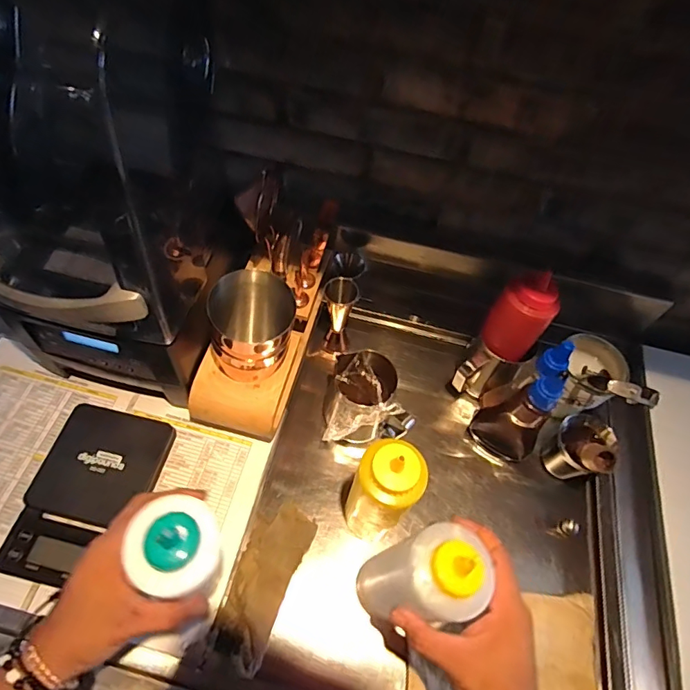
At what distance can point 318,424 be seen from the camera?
0.661 m

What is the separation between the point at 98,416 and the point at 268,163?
0.400 m

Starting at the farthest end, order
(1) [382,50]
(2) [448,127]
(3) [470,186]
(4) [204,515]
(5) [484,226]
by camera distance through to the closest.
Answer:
(5) [484,226], (3) [470,186], (2) [448,127], (1) [382,50], (4) [204,515]

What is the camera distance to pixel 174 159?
0.421 m

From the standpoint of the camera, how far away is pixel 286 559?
0.546m

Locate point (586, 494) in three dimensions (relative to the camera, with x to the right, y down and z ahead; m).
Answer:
(0.313, 0.193, 0.629)

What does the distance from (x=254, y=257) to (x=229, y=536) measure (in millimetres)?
356

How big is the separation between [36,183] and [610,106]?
2.204 feet

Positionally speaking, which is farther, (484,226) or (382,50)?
(484,226)

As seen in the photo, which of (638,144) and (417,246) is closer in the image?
(638,144)

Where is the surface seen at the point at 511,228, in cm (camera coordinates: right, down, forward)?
(23.9, -16.8, 68.3)

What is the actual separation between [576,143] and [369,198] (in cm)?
26.7

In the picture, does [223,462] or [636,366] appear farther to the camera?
[636,366]

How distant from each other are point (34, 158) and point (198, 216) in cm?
19.5

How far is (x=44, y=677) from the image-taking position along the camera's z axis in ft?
1.092

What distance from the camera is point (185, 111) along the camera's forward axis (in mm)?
414

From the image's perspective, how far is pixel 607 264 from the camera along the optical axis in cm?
67.7

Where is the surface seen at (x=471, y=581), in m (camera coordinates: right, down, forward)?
(0.095, 0.177, 0.364)

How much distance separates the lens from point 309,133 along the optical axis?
2.069 ft

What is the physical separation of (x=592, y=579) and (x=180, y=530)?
492 mm

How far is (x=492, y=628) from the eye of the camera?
15.26 inches

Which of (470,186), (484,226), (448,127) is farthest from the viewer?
(484,226)

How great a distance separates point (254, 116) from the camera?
61.0 cm
